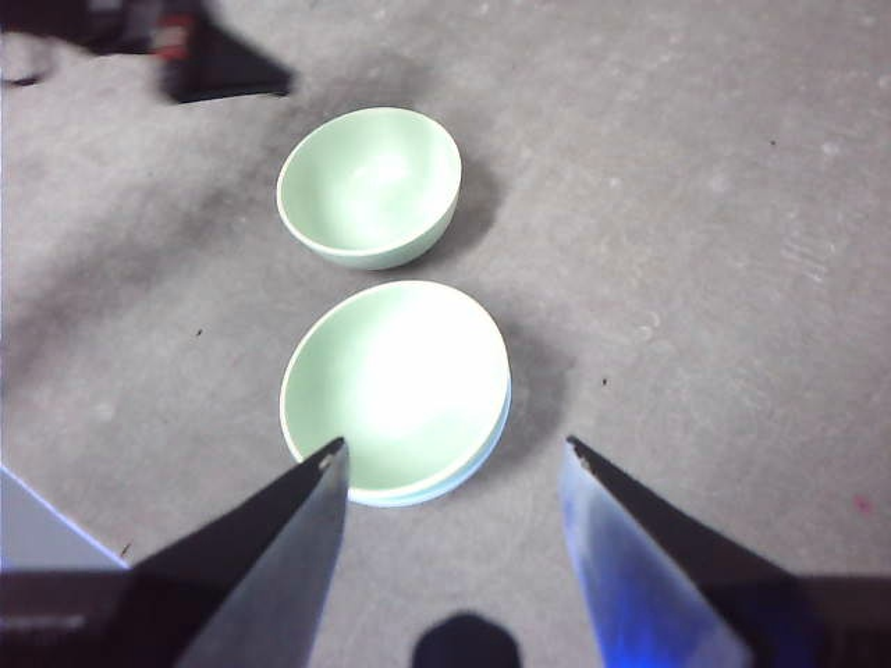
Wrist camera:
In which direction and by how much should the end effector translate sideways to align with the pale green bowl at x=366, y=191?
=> left by 7.1 cm
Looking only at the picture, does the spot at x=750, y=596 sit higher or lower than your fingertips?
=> lower
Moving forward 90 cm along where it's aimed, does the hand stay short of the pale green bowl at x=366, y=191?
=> no
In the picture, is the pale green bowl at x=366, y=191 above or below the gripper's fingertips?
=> above
